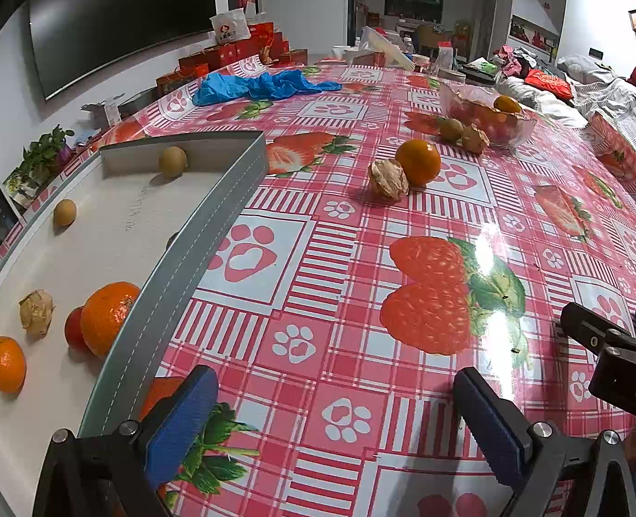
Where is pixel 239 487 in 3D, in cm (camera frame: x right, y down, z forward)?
(-3.2, 8.7, 8.0)

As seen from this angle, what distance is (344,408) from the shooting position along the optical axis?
101 millimetres

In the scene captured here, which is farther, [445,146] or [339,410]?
[445,146]

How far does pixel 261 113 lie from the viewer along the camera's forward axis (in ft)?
1.05

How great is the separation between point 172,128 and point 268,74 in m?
0.20

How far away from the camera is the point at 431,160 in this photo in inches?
7.10

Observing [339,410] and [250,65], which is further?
[250,65]

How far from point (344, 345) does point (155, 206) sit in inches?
6.95

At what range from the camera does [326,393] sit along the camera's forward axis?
106mm

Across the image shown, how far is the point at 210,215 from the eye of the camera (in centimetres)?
14.8

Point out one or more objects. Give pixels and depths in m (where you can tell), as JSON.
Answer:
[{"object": "grey-walled tray", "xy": [204, 245], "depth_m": 0.147}, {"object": "papery husked fruit", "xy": [36, 312]}]

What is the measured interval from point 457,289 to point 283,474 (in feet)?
0.40

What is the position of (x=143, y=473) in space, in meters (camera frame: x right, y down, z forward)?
(-0.045, 0.051, 0.045)

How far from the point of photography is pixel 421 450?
8.7 centimetres

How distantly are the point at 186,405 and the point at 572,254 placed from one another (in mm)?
257

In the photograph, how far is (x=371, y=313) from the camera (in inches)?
5.13

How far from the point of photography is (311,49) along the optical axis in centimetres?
351.4

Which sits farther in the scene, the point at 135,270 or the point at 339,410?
the point at 135,270
